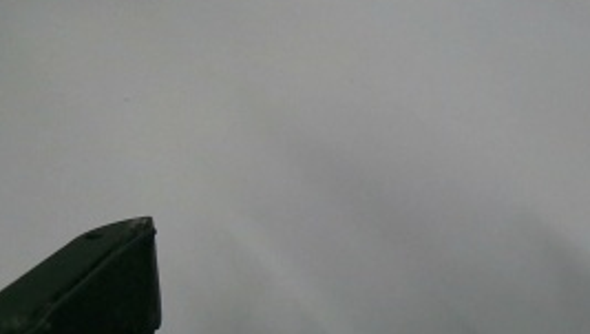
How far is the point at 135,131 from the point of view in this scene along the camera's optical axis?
17.8 centimetres

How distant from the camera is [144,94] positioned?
19.0 centimetres

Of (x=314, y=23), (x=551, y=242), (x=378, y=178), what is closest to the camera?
(x=551, y=242)

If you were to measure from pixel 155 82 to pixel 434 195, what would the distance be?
0.377 ft

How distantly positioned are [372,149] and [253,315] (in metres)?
0.07

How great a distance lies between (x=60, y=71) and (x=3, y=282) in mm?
92

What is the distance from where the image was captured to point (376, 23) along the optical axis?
0.663 feet

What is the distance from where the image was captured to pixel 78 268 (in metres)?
0.07

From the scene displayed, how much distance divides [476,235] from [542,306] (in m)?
0.03

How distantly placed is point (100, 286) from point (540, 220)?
120mm

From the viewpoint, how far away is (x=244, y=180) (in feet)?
0.52

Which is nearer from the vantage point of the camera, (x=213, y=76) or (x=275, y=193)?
(x=275, y=193)

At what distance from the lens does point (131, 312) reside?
3.11 inches

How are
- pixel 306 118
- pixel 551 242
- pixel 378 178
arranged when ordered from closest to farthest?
pixel 551 242 < pixel 378 178 < pixel 306 118

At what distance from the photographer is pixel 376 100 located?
17.4cm

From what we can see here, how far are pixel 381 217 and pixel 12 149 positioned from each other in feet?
0.43

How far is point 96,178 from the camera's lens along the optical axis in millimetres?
167

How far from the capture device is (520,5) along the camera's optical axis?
20.0 cm

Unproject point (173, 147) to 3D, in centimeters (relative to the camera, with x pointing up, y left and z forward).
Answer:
(0.7, 4.1, 17.2)

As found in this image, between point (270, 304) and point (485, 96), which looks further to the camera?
point (485, 96)

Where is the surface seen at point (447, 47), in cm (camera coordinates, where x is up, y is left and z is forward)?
(4.7, -6.1, 18.8)

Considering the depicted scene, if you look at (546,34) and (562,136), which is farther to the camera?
(546,34)

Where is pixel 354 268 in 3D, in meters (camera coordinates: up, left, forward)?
(-0.029, -0.017, 0.135)
